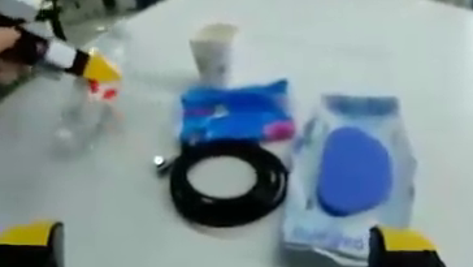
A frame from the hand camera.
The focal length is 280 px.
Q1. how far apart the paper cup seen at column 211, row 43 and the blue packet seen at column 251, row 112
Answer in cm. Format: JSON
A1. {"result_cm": 10.4}

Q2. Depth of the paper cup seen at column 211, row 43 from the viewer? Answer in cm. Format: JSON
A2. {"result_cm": 35.1}

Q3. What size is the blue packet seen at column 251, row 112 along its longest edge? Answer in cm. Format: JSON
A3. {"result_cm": 12.5}

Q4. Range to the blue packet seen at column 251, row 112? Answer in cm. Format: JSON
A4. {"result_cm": 32.2}

